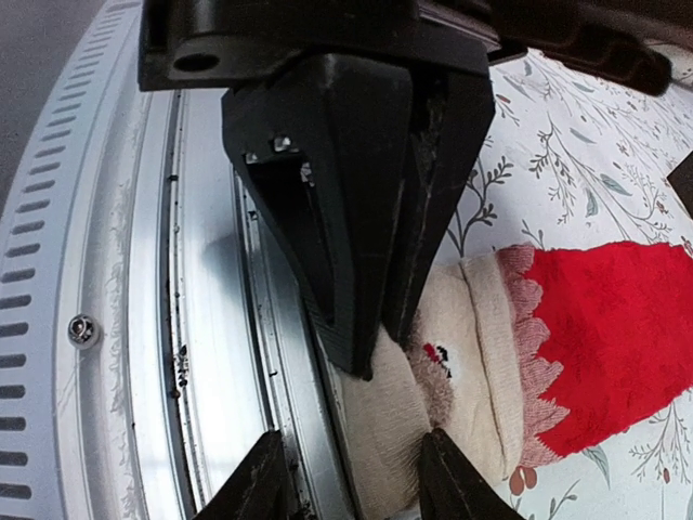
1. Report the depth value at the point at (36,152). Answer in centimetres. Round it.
13 centimetres
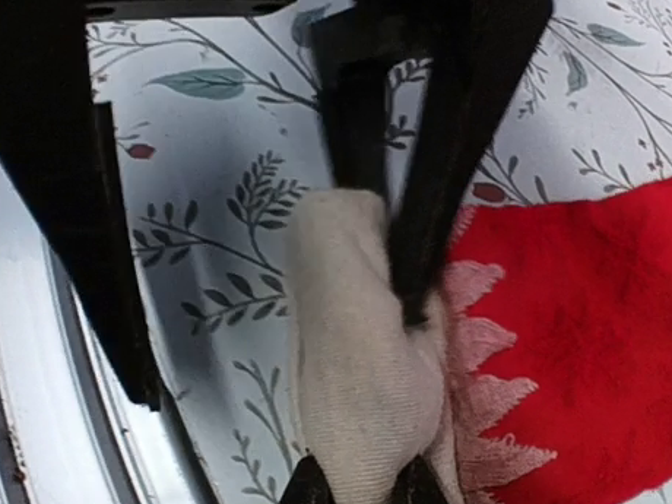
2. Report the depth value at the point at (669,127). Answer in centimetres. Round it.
16 centimetres
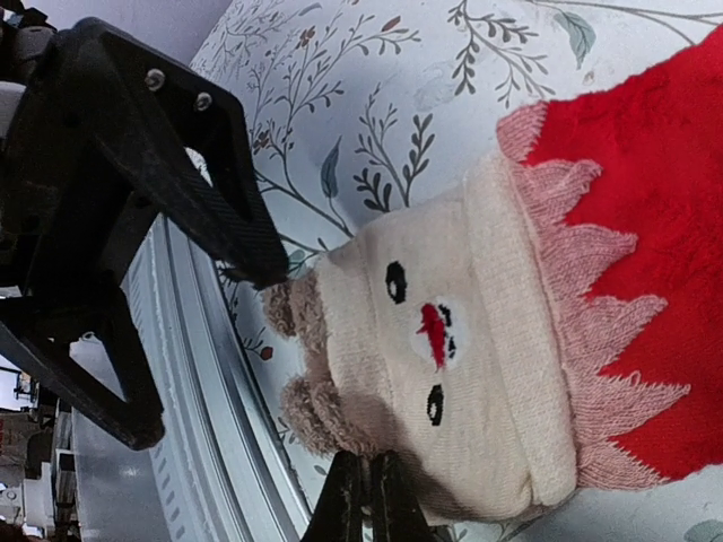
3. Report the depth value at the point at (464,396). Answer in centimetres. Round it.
8 centimetres
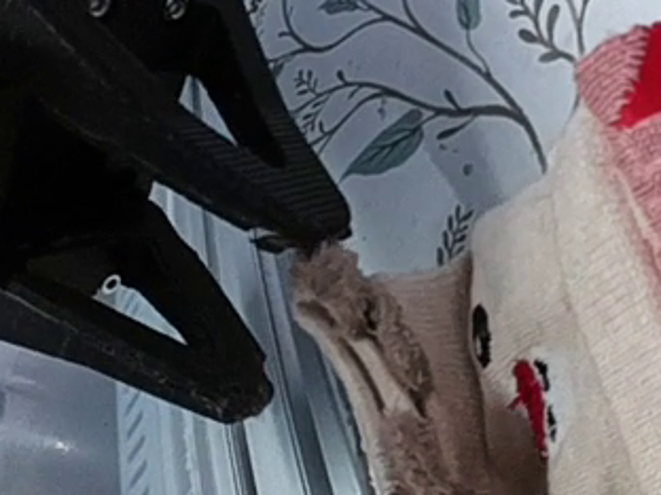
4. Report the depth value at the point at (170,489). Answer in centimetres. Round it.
22 centimetres
